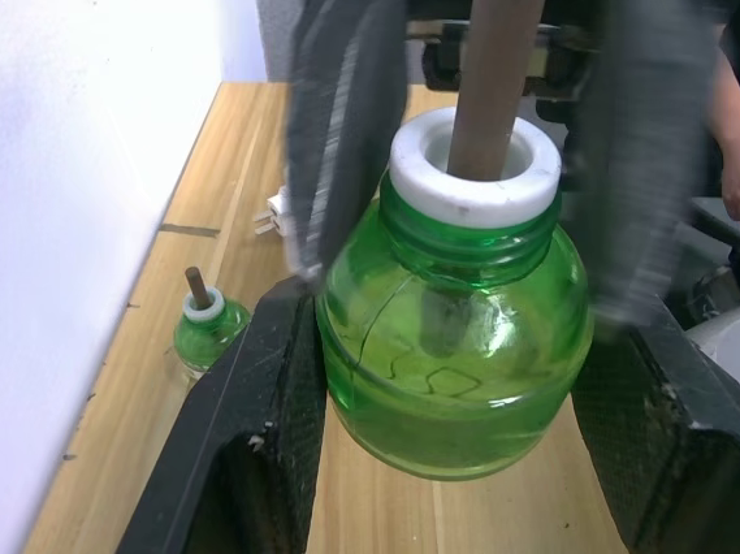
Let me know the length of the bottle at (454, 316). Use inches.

2.1 in

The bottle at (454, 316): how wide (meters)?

0.036 m

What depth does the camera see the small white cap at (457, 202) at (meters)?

0.059 m

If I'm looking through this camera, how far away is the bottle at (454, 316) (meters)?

0.065 m

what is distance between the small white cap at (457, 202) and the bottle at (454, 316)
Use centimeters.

1.5 cm

